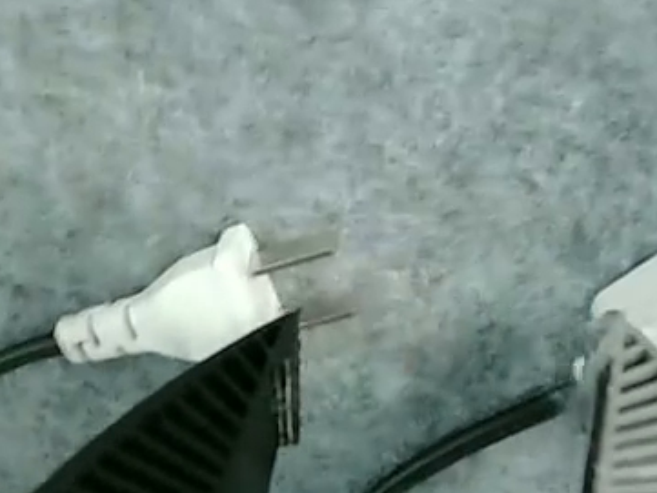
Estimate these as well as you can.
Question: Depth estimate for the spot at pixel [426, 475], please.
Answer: approx. 163 millimetres

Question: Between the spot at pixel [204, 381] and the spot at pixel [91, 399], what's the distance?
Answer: approx. 57 millimetres

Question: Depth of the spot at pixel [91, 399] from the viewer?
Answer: approx. 159 millimetres

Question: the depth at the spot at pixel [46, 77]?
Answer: approx. 130 millimetres

